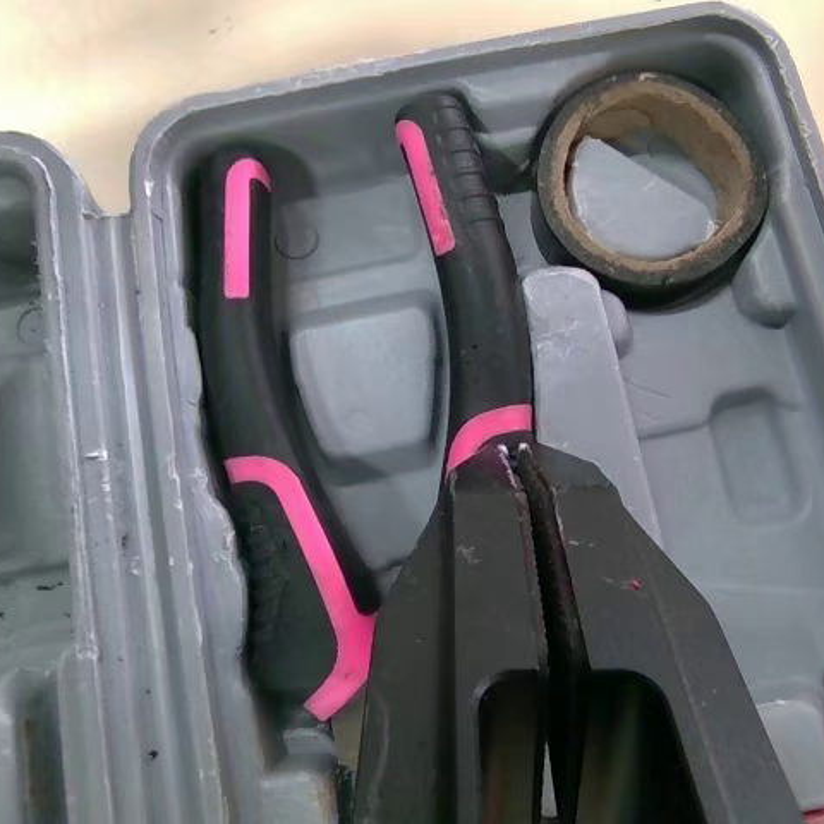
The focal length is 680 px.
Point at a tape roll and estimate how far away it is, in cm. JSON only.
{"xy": [624, 103], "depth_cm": 12.4}
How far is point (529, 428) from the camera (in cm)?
11.0
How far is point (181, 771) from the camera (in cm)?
10.2
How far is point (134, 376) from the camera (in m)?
0.114
